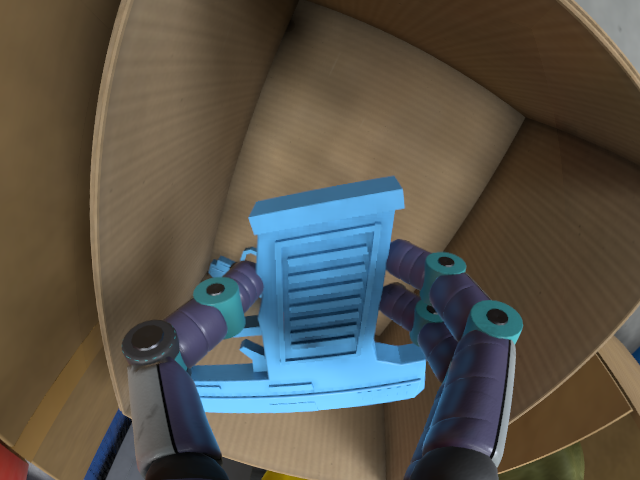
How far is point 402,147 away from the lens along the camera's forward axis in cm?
31.6

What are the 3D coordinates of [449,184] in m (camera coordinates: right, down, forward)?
(0.147, -0.063, 0.331)

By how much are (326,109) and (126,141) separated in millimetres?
232

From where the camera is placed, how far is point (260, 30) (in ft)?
0.658

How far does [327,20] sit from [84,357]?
0.430 meters

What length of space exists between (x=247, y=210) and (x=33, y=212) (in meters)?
0.262

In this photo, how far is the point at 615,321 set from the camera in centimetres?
12.2

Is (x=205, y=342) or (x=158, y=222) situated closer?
(x=205, y=342)

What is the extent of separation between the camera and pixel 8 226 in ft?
0.328

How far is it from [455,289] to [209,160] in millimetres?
221

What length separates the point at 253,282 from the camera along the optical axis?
4.26 inches

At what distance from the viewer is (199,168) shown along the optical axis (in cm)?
22.6

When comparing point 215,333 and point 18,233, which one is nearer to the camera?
point 215,333

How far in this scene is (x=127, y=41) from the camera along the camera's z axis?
7.9 cm

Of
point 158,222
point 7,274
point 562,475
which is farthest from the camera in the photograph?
point 562,475

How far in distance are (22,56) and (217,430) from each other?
1.028 ft

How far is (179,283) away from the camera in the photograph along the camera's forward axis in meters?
0.292

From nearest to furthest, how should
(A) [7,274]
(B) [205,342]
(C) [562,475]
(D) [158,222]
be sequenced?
(B) [205,342]
(A) [7,274]
(D) [158,222]
(C) [562,475]

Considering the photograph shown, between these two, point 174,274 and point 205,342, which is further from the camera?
point 174,274

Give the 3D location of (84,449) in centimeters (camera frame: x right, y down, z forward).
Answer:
(-36.9, 32.8, 31.2)

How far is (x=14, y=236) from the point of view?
0.351ft

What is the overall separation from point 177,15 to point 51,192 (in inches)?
4.59

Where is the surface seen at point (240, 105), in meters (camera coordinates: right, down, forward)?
(-0.071, -0.120, 0.255)
